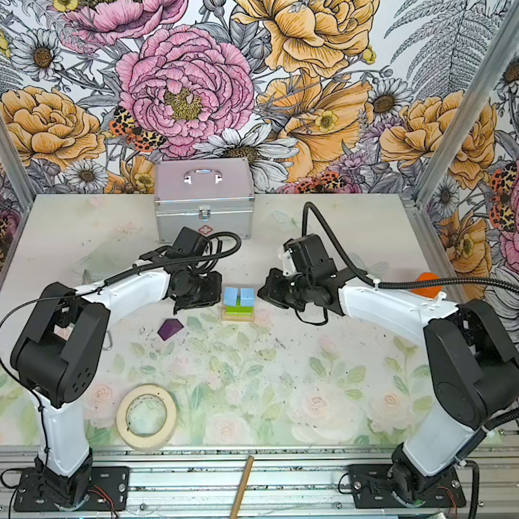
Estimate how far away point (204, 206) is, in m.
1.019
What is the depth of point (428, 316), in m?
0.521
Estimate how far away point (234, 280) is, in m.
1.055
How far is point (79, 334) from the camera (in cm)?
50.2
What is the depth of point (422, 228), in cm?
119.7
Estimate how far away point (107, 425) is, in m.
0.825
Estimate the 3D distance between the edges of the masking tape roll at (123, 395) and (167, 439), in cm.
12.0
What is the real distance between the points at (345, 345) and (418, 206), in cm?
58.7
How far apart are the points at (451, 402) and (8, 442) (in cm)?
77.1
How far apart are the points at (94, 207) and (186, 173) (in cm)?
32.5
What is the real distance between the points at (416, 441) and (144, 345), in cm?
55.9
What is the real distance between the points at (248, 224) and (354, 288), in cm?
47.9
